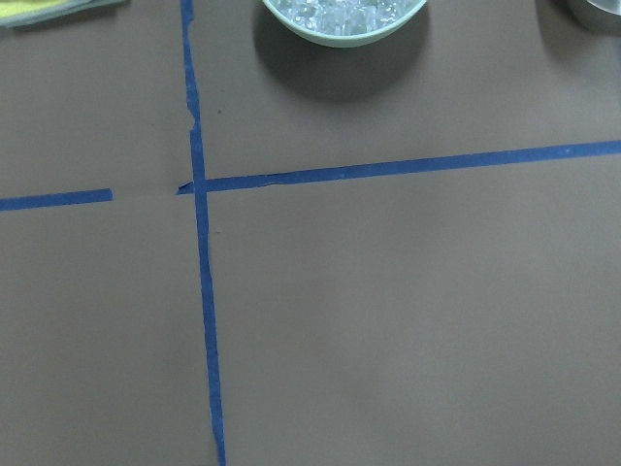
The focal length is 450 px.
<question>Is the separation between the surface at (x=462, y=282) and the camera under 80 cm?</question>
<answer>yes</answer>
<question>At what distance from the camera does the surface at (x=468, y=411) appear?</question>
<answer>Roughly 34.1 cm from the viewpoint.</answer>
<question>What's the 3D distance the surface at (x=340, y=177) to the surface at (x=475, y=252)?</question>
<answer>11.9 cm or so.</answer>
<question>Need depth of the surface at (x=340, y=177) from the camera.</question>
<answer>Around 34.9 cm.</answer>
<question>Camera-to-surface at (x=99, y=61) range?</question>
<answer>About 36.2 cm.</answer>
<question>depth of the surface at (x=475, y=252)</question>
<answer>Estimated at 34.1 cm.</answer>
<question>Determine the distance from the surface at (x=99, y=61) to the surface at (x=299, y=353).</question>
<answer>That's roughly 28.4 cm.</answer>
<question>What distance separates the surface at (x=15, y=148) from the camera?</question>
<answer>The surface at (x=15, y=148) sits about 36.7 cm away.</answer>
